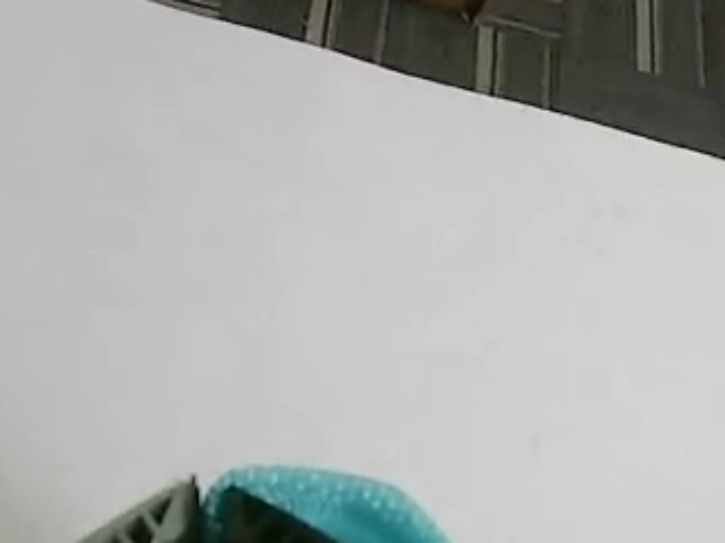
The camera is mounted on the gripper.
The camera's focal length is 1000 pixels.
point (403,453) camera range - 29.5 cm.
Euclidean distance point (142,369) to point (589,356) - 13.9 cm.
point (140,438) depth value - 26.7 cm.
